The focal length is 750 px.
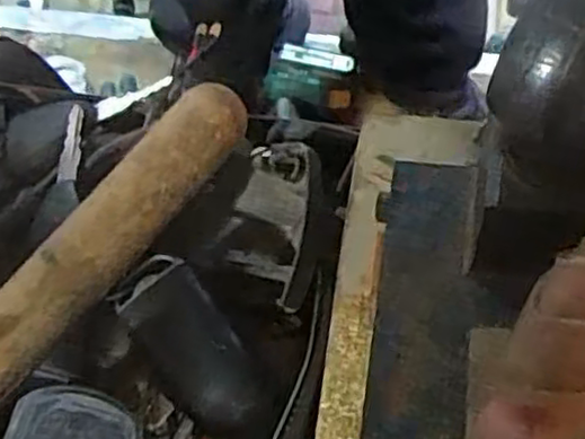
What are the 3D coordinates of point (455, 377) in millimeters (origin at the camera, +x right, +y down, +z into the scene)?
(38, 37, 171)

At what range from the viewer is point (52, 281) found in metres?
0.235

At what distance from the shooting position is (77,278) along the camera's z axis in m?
0.235

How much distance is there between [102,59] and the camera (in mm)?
916

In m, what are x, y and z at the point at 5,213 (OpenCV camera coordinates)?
(-0.104, -0.002, 0.285)

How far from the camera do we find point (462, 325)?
175 millimetres

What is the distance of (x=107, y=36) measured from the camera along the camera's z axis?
98.4cm

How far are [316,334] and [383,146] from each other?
68 mm

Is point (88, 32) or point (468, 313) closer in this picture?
point (468, 313)

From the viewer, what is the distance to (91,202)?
0.244m

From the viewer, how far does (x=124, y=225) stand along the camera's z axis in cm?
24.0

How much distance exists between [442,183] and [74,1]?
1.305 meters

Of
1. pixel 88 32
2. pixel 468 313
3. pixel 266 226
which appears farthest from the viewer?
pixel 88 32

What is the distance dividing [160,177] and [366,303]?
0.076 m

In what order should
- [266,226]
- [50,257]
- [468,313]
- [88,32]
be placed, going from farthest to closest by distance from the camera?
1. [88,32]
2. [266,226]
3. [50,257]
4. [468,313]

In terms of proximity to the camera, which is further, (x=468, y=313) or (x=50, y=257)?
(x=50, y=257)

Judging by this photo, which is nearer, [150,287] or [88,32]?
[150,287]

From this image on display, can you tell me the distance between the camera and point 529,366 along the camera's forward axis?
0.135m

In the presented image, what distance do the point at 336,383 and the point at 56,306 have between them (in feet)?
0.287

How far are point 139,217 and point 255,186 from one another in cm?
5.0

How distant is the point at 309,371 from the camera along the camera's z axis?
0.252 m

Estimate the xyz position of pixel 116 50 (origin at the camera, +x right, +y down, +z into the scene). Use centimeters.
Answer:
(-20.7, -20.0, 92.7)
